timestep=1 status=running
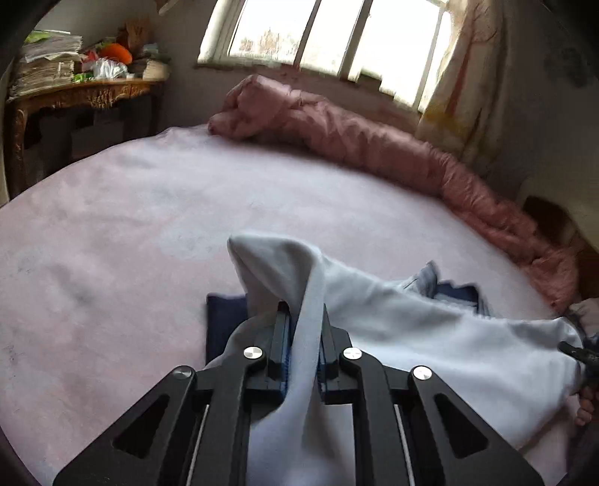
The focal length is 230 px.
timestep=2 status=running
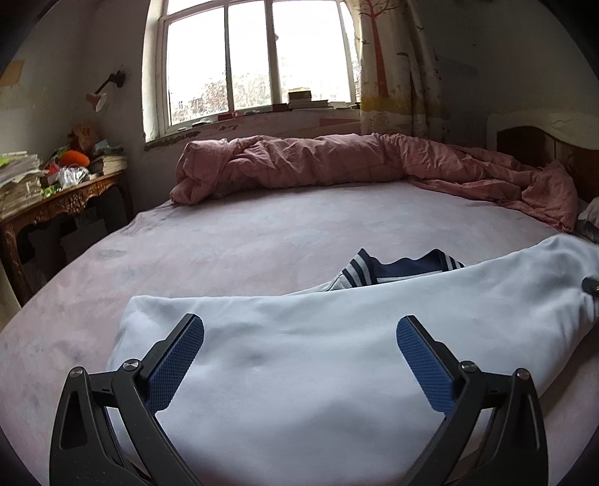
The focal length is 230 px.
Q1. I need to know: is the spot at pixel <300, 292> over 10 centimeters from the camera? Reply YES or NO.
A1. YES

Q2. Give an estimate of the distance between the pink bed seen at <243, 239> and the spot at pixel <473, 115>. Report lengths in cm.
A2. 169.1

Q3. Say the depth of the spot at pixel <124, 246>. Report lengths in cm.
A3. 45.5

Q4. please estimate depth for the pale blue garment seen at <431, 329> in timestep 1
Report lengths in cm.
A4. 17.7

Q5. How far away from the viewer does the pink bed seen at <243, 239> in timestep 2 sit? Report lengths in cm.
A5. 42.5

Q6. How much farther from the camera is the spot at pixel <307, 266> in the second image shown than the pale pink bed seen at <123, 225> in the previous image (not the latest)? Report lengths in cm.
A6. 11.1

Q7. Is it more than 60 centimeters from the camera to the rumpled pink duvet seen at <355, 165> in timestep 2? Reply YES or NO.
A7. YES

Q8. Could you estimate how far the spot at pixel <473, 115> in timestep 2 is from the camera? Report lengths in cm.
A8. 101.7

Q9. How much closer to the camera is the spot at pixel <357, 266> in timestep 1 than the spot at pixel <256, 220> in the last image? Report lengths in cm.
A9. 25.5

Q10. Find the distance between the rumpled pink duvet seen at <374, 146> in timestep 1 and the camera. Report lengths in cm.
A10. 75.3

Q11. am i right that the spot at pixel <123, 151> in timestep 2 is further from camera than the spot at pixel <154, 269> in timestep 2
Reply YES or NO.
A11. YES

